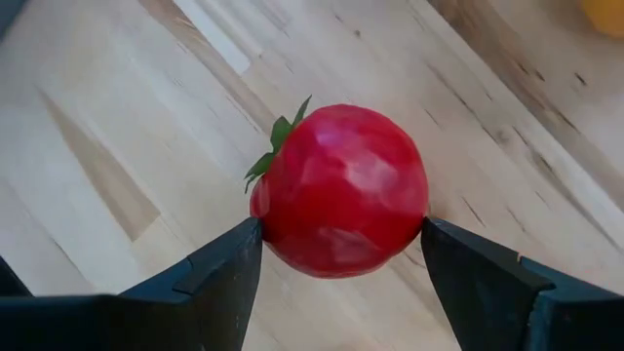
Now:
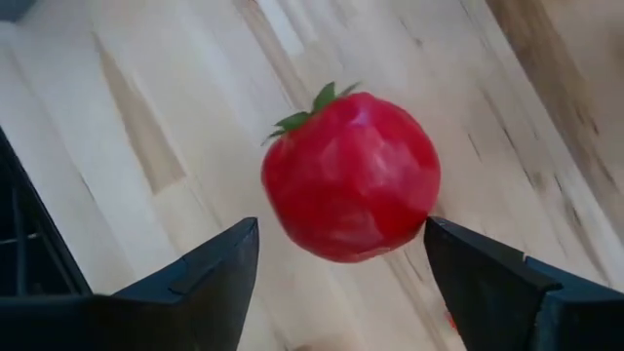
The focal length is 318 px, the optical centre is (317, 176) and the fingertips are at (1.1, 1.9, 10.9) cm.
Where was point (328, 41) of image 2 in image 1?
[271, 50]
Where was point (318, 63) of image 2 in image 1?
[267, 74]
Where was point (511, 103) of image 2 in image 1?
[459, 72]
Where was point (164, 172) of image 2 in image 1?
[137, 215]
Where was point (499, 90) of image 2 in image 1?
[445, 62]
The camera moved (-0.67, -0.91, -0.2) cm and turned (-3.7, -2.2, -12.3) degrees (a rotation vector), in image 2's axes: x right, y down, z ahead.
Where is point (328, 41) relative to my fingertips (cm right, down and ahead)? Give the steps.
In image 1: (271, 50)
Lens distortion: small
Corrected for the turn = (271, 50) rotated by (3.7, 2.2, 12.3) degrees = (313, 20)
Shift in y = 20 - 41 = -21 px
Pixels from centre = 20 - 176 = -156 px
Depth = (focal length * move down - pixels from centre * move ahead) / shift = (318 * (-0.91) - (-156) * (-0.2)) / (-21) = (-289.38 - 31.2) / (-21) = -320.58 / (-21) = 15.3 cm
Right of the camera = (x - centre x) * depth / focal length = (328 - 317) * 15.3 / 318 = 0.5 cm
Down from the camera = (y - centre y) * depth / focal length = (41 - 176) * 15.3 / 318 = -6.5 cm
Offset = (right, down, depth) - fingertips = (0.5, -6.5, 15.3) - (1.1, 1.9, 10.9) = (-0.6, -8.4, 4.4) cm
Between the fingers? no
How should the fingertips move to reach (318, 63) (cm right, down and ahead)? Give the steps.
In image 1: (267, 74)
Lens distortion: small
Corrected for the turn = (267, 74) rotated by (3.7, 2.2, 12.3) degrees = (304, 44)
Shift in y = 44 - 63 = -19 px
Pixels from centre = 44 - 176 = -132 px
Depth = (focal length * move down - pixels from centre * move ahead) / shift = (318 * (-0.91) - (-132) * (-0.2)) / (-19) = (-289.38 - 26.4) / (-19) = -315.78 / (-19) = 16.6 cm
Right of the camera = (x - centre x) * depth / focal length = (318 - 317) * 16.6 / 318 = 0.1 cm
Down from the camera = (y - centre y) * depth / focal length = (63 - 176) * 16.6 / 318 = -5.9 cm
Offset = (right, down, depth) - fingertips = (0.1, -5.9, 16.6) - (1.1, 1.9, 10.9) = (-1.0, -7.8, 5.7) cm
Between the fingers? no
